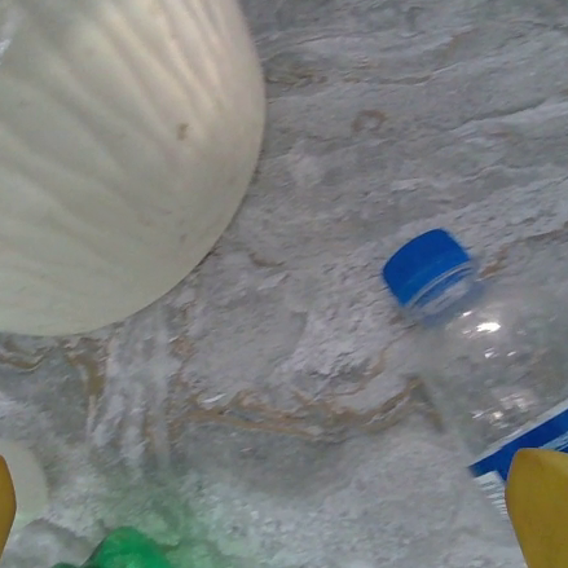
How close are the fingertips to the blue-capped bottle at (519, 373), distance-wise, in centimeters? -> ~13.6 centimeters
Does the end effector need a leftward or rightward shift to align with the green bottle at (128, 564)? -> left
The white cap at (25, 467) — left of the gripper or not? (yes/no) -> yes
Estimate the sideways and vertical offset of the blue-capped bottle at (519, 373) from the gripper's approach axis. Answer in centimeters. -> right: 9.8 centimeters, then down: 3.8 centimeters
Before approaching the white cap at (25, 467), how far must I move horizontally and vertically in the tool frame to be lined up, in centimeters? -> left: 10.2 centimeters, then down: 9.5 centimeters
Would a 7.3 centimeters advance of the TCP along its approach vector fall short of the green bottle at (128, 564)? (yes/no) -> no
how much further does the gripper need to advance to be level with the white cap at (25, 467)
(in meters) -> ~0.097 meters
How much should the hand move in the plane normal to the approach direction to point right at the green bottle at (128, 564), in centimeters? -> left: 4.6 centimeters, then down: 9.6 centimeters
